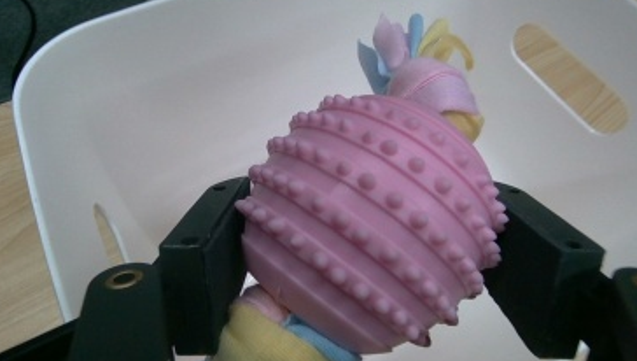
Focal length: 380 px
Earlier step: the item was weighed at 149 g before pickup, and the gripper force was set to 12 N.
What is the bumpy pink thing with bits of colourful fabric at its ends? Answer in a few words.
A textured toy

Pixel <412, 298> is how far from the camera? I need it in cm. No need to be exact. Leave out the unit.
7

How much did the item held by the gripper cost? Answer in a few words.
Can't tell from the photo

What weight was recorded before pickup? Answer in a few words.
149 g

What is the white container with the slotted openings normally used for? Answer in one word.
Storage

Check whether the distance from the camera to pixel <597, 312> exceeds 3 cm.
Yes

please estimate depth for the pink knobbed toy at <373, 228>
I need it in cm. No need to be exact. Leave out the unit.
7

